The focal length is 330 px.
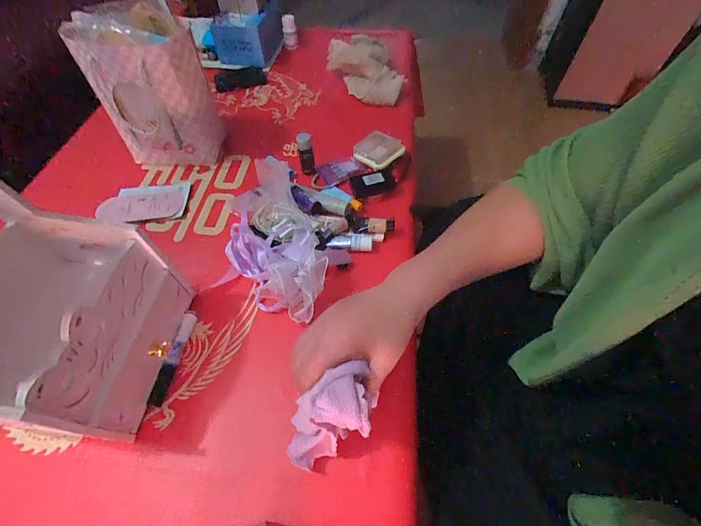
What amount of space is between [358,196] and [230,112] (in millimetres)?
357

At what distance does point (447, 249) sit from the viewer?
365mm

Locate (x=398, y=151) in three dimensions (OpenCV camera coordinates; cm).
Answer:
(7.7, -17.7, 52.4)

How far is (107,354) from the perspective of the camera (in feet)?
1.010

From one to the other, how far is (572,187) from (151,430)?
1.613 ft

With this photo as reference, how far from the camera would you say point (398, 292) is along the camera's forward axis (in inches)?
13.35

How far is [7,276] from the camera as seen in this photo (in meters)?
0.354

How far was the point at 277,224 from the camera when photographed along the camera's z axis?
1.558ft

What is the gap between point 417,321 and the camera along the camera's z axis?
322 mm

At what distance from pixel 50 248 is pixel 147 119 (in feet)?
0.756

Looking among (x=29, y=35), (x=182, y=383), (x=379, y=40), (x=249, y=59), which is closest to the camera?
(x=182, y=383)

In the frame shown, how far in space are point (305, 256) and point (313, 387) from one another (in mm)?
188

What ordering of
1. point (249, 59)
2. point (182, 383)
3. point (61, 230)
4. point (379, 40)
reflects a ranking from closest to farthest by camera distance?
point (61, 230), point (182, 383), point (379, 40), point (249, 59)

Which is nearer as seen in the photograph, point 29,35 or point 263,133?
point 29,35

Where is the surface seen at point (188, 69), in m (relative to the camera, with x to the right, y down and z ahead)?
(-0.238, -0.285, 0.485)

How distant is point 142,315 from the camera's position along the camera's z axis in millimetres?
354

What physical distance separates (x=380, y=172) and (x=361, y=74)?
0.309 m

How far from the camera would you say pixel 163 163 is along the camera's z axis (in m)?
0.570

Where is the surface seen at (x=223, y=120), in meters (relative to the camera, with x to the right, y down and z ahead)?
(-0.259, -0.293, 0.673)

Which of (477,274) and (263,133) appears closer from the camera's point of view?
(477,274)

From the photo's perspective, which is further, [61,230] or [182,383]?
[182,383]

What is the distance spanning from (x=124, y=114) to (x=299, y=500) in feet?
1.849

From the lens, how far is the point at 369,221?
47.6 centimetres
